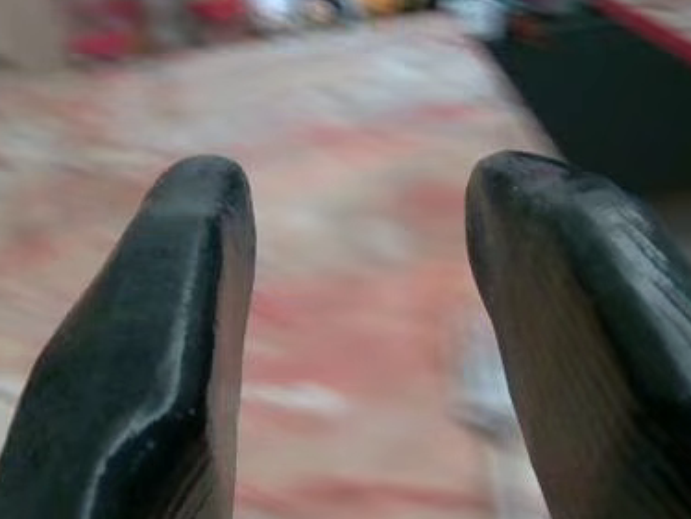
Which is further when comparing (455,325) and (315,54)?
(315,54)

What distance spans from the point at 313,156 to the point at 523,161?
17.79 inches

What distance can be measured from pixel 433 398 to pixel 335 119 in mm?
372

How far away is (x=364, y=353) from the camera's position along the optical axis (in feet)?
0.999

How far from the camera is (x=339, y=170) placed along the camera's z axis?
1.647 ft

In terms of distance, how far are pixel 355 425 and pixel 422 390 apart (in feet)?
0.096

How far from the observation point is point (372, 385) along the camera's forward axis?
0.285m

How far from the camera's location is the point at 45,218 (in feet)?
1.649

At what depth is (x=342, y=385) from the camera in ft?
0.944

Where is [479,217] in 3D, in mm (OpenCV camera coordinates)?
(17, -6, 99)

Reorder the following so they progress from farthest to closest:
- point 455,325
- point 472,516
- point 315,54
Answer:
1. point 315,54
2. point 455,325
3. point 472,516

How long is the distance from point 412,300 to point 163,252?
0.272 m

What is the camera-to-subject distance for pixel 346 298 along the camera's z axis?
347 millimetres

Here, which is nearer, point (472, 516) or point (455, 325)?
point (472, 516)

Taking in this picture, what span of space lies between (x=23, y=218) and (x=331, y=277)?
0.861 feet

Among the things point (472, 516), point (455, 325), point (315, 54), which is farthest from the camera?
point (315, 54)

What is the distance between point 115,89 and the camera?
0.825 metres

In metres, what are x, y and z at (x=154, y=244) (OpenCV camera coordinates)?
(-0.018, -0.001, 0.069)

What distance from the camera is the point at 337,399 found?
280 mm

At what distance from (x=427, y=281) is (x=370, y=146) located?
20.6 cm

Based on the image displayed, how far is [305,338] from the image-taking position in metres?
0.322

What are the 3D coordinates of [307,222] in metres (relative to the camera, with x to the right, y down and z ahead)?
(-0.023, -0.021, 0.432)
